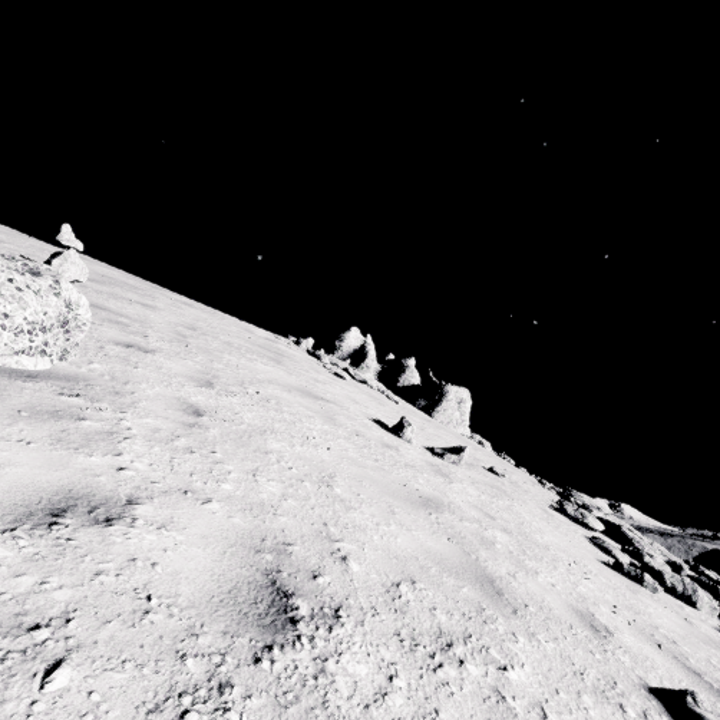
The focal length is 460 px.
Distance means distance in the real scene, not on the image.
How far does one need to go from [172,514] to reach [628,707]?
9.87 feet

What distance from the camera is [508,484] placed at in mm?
10805

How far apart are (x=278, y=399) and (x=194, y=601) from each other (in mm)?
5232

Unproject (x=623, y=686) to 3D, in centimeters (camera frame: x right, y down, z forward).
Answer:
(180, 223, 288)

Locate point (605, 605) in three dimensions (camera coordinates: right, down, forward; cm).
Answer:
(267, 268, 464)

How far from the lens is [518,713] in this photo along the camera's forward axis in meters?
2.08

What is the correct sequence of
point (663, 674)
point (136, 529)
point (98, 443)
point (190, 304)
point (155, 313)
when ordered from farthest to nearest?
point (190, 304) > point (155, 313) > point (663, 674) > point (98, 443) > point (136, 529)

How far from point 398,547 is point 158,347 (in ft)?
16.1

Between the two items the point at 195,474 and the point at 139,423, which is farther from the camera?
the point at 139,423

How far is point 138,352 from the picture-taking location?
20.1 ft

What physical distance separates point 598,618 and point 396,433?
5.52m

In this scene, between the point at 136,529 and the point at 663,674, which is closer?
the point at 136,529

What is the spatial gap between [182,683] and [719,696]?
4503mm

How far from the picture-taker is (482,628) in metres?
2.80

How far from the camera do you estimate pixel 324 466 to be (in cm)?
481

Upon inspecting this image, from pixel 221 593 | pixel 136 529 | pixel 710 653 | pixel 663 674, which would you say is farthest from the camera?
pixel 710 653

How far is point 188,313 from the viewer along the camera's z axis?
12.2 meters

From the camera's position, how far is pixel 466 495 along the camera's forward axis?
22.7 feet

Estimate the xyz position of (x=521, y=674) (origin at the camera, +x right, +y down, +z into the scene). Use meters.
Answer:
(0.92, 1.79, 2.45)

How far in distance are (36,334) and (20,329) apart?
130 mm

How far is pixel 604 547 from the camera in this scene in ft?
26.1

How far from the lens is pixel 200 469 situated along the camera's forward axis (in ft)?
11.3

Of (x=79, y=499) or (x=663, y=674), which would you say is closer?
(x=79, y=499)
